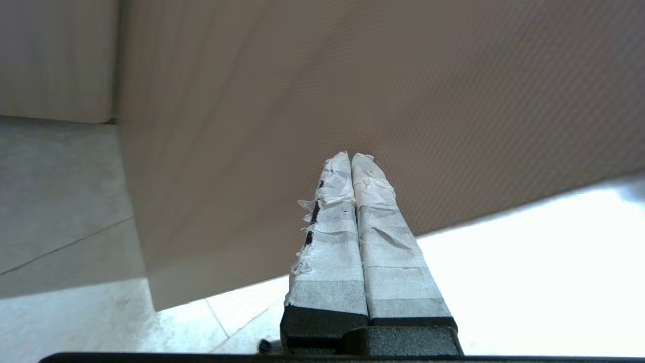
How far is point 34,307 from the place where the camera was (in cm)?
57.1

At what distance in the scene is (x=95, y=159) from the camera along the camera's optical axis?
2.319 ft

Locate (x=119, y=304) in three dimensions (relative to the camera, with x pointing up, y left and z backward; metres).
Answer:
(-0.236, 0.401, -0.640)

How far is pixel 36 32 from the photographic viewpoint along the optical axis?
44.8 cm

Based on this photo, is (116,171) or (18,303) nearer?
(18,303)

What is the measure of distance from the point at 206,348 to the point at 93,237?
1.079 ft

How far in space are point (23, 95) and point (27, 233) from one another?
249mm

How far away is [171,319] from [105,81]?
0.481 meters

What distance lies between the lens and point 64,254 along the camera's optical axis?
2.033ft

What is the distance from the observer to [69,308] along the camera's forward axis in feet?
1.959

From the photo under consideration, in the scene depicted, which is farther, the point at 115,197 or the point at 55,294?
the point at 115,197

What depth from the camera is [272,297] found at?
0.819m

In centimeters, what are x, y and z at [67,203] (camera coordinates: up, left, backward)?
(-3.8, 51.2, -65.0)

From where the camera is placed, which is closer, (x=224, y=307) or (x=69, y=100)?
(x=69, y=100)

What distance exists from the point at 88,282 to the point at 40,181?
8.72 inches

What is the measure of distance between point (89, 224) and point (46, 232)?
6.8 centimetres

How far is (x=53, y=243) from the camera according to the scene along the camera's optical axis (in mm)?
617

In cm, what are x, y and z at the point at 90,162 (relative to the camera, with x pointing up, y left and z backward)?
(4.8, 49.9, -70.0)

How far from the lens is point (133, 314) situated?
2.126ft

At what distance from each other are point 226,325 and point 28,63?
0.603 metres

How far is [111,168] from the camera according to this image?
0.717 m
